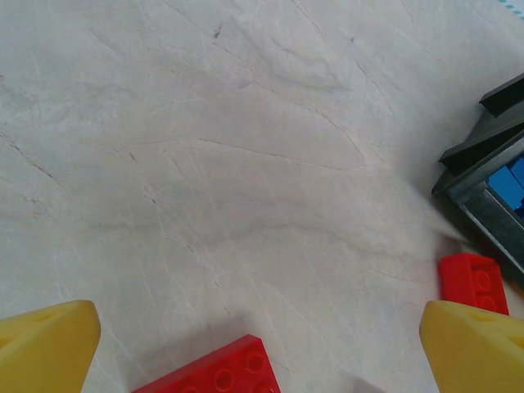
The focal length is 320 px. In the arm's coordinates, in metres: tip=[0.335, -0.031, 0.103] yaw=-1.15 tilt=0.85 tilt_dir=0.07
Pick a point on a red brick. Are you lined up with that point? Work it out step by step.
Red brick: pixel (217, 372)
Going straight down, the gripper lands at: (200, 314)
Offset right in the image ≈ 0.005 m
Offset up in the image ≈ -0.024 m
Image right, in the arm's axes = (cos(yaw), sin(yaw)) = (cos(-1.15), sin(-1.15)) = (0.408, -0.913)
Image up, in the arm's axes = (-sin(yaw), cos(yaw)) = (0.913, 0.408)
Move = offset right × image right + offset up × image up = 0.005 × (0.408, -0.913) + (-0.024) × (0.913, 0.408) = (-0.020, -0.014) m
Goal = tip + move = (0.335, -0.031) + (-0.020, -0.014) = (0.315, -0.045) m
Length of the move = √((-0.020)² + (-0.014)²) = 0.024 m
Lined up (within 0.02 m)? 0.024 ≥ 0.02, so no
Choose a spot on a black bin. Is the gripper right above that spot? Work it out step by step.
Black bin: pixel (491, 164)
Going straight down, the gripper lands at: (200, 314)
Offset right in the image ≈ 0.162 m
Offset up in the image ≈ 0.084 m
Image right, in the arm's axes = (cos(yaw), sin(yaw)) = (cos(-1.15), sin(-1.15)) = (0.408, -0.913)
Image up, in the arm's axes = (-sin(yaw), cos(yaw)) = (0.913, 0.408)
Move = offset right × image right + offset up × image up = 0.162 × (0.408, -0.913) + 0.084 × (0.913, 0.408) = (0.143, -0.114) m
Goal = tip + move = (0.335, -0.031) + (0.143, -0.114) = (0.478, -0.145) m
Length of the move = √(0.143² + (-0.114)²) = 0.183 m
Lined up (within 0.02 m)? 0.183 ≥ 0.02, so no
